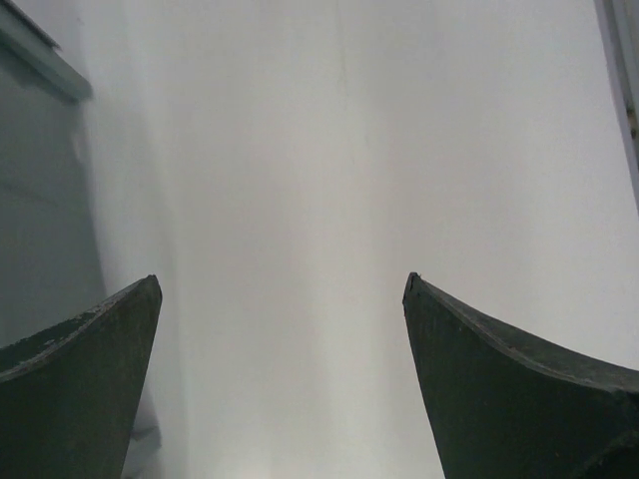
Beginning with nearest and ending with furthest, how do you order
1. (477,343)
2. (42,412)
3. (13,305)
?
1. (42,412)
2. (477,343)
3. (13,305)

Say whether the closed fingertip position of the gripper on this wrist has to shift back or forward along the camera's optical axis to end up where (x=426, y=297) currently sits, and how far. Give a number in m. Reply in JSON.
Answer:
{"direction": "back", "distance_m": 0.018}

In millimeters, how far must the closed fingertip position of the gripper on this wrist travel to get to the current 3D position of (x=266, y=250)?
217

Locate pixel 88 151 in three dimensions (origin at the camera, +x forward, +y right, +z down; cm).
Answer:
(37.6, -21.1, -8.1)

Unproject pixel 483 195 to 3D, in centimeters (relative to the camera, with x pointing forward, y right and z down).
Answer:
(36.7, 13.5, -3.7)

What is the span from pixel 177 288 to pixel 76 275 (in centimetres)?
8.0

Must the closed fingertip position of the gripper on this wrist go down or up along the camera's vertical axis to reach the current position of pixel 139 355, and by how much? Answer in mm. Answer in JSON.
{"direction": "down", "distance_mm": 18}

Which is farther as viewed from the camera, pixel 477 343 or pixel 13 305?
pixel 13 305

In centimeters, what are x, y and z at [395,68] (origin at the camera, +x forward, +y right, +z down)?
(38.3, 6.6, -15.0)

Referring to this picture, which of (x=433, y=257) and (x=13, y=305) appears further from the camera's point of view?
(x=433, y=257)

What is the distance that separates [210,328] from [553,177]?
312mm

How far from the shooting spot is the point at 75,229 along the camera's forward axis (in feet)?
1.086

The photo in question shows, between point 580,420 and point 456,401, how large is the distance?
1.78 inches

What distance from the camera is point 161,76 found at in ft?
1.264

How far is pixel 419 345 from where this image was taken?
13.6cm

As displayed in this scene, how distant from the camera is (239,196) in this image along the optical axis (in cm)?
37.0

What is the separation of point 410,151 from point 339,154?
6.0 centimetres

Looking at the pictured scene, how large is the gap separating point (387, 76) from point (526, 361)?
0.342 metres

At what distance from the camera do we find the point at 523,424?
0.267ft

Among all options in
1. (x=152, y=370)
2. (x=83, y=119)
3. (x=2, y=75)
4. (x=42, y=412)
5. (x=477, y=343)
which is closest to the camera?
(x=42, y=412)

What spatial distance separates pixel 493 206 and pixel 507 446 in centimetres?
30.7

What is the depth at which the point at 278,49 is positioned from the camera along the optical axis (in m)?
0.387

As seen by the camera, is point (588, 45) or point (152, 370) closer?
point (152, 370)

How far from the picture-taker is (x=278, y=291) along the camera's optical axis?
35.9cm

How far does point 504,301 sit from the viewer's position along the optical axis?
1.168 feet

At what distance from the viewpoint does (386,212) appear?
36.7cm

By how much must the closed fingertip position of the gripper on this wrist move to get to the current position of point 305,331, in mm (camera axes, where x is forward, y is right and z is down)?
(206, 1, 59)
